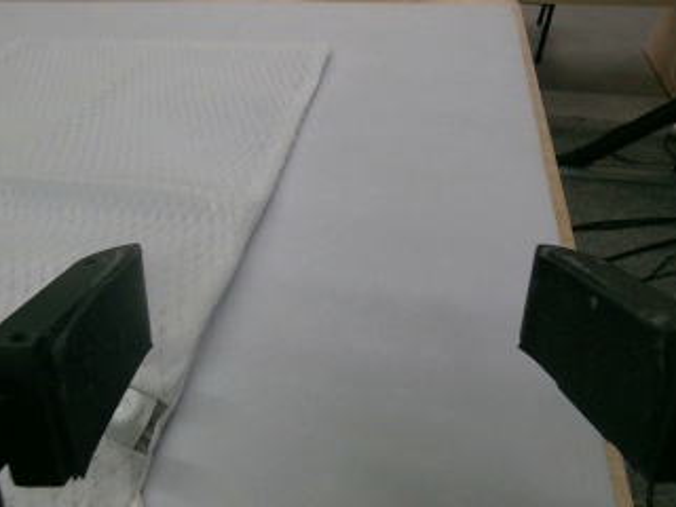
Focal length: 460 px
Point to the bag. If something is missing from the image, reply unknown. Answer: (74, 167)
Compute the norm of the vector from the spot at (529, 72) to the spot at (313, 248). Answer: 20.8 centimeters
What's the distance from my viewpoint to the spot at (584, 96)? Answer: 153.3 centimeters
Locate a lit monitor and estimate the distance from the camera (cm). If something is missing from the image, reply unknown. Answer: unknown
